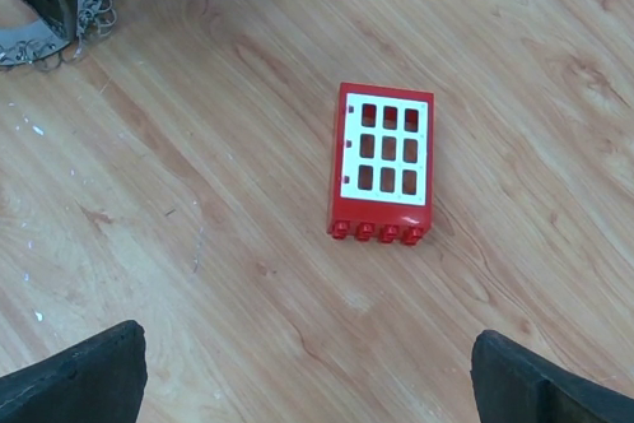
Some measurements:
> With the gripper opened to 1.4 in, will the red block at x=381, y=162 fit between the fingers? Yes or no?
no
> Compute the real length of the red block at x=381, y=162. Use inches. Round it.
4 in
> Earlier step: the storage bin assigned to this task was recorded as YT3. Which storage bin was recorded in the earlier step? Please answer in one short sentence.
The recorded storage bin was YT3.
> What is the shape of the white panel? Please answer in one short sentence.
The white panel is rectangular.
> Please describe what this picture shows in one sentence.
The picture shows a red toy block with a white grid panel lying on a wood-grain surface, with two dark gripper fingers at the lower edges and a dark object with tangled grey strands at the upper left.
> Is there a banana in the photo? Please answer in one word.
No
